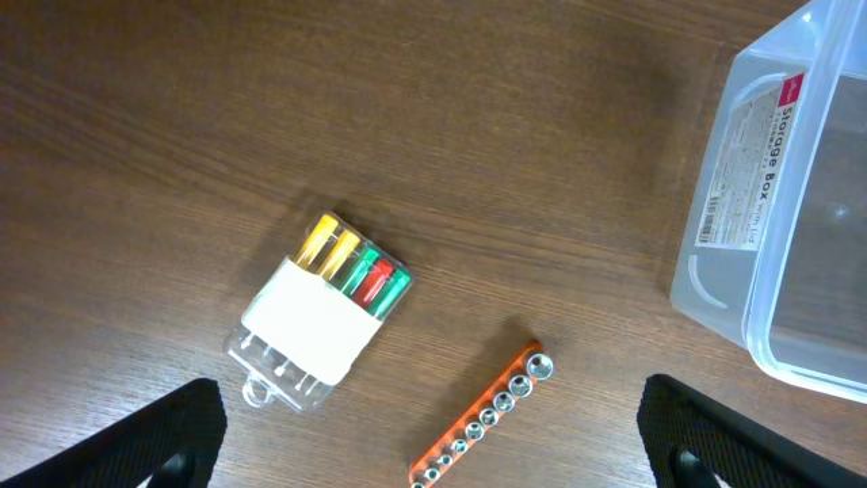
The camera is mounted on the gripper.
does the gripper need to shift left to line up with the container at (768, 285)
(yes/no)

no

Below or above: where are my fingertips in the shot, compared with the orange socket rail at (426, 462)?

above

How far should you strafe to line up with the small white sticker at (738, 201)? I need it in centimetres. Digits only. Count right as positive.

14.8

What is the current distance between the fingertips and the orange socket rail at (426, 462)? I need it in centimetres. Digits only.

20.7

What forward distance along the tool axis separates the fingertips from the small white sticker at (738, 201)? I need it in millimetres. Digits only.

130

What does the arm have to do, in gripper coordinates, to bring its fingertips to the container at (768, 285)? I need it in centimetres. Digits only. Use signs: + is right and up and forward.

[13.6, -2.0, 8.1]

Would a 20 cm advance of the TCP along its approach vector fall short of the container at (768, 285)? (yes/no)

no

